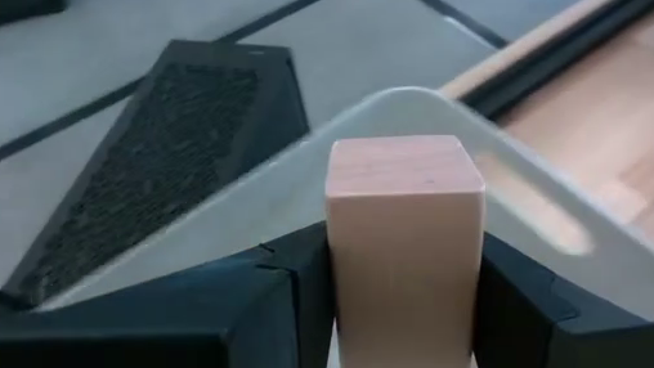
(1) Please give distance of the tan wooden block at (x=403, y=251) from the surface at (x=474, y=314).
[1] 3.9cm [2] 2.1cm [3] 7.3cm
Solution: [2]
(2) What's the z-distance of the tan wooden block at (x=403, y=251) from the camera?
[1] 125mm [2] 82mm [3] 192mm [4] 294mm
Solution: [2]
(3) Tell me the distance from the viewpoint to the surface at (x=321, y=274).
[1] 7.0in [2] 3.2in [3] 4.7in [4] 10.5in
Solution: [2]
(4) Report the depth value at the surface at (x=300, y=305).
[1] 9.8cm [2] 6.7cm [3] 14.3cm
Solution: [2]
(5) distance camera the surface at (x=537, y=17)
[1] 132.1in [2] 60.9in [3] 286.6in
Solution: [2]
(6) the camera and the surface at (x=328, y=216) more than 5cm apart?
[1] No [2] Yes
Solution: [2]
